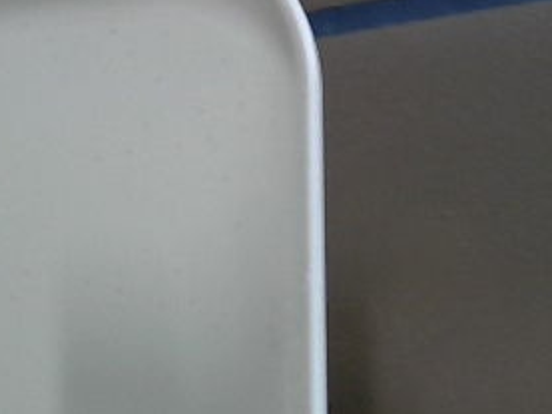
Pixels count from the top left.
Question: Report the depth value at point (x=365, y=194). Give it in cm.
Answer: 30.5 cm

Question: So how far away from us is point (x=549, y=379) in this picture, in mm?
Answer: 284 mm

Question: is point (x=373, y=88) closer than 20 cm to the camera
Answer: no

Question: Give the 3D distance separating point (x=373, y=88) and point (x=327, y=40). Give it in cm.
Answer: 2.4 cm

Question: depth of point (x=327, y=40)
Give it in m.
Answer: 0.313 m

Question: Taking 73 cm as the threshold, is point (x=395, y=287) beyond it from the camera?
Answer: no

